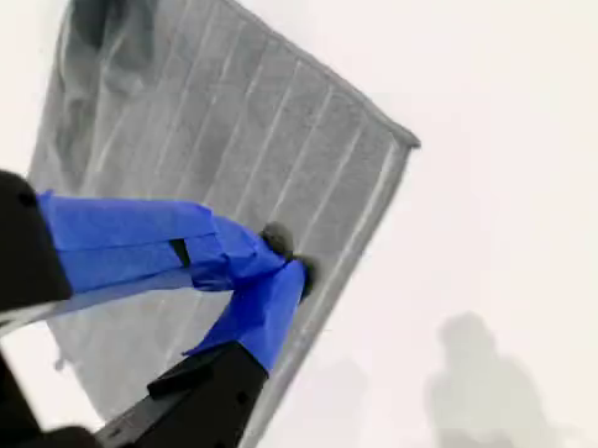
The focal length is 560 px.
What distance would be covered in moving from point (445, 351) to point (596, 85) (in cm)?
12.1

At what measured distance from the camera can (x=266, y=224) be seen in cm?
30.3

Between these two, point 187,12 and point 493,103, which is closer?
point 493,103

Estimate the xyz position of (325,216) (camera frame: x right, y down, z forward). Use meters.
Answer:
(0.013, -0.004, 0.278)

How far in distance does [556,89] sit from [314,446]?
0.667 feet

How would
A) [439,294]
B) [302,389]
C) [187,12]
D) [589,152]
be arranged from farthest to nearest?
[187,12] > [302,389] > [439,294] > [589,152]

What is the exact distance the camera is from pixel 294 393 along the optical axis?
29.5 cm

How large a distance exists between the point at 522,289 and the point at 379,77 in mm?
119

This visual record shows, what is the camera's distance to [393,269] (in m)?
0.26

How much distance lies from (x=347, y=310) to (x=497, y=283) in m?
0.08

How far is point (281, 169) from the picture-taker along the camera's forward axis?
11.78 inches

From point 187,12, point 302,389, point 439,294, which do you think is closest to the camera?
point 439,294

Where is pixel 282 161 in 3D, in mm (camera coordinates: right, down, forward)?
(-9, -34, 299)

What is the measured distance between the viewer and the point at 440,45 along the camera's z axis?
9.53 inches

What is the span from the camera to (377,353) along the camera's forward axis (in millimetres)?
260

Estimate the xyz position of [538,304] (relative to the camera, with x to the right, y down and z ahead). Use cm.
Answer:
(9.1, 3.1, 20.9)

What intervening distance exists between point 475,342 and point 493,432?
0.116ft

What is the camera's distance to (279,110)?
30.2 centimetres

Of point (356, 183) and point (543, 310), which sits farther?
point (356, 183)

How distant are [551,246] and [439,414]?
8.7 cm

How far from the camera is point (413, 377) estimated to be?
0.808ft

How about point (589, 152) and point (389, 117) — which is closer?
point (589, 152)

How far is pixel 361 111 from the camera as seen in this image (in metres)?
0.27
